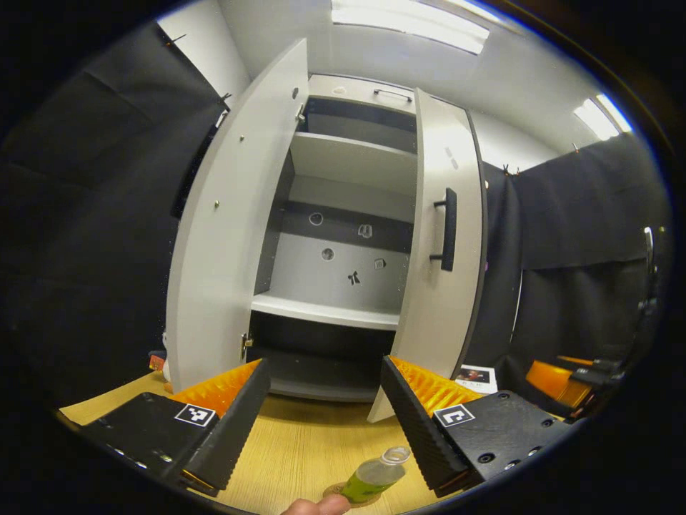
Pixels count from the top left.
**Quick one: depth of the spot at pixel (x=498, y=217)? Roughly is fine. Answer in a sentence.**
The spot at pixel (x=498, y=217) is at a depth of 100 centimeters.

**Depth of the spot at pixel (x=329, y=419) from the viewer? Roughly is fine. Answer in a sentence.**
The distance from the camera to the spot at pixel (x=329, y=419) is 44 centimeters.

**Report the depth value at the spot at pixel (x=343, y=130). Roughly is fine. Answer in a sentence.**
From where the picture was taken, the spot at pixel (x=343, y=130) is about 62 centimeters away.

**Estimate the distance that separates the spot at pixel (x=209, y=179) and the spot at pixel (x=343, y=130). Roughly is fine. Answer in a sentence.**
The estimated distance from the spot at pixel (x=343, y=130) to the spot at pixel (x=209, y=179) is 60 centimeters.

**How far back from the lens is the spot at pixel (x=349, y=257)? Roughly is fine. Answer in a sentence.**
Relative to the camera, the spot at pixel (x=349, y=257) sits at a depth of 69 centimeters.

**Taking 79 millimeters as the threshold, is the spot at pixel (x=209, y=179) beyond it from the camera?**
Yes

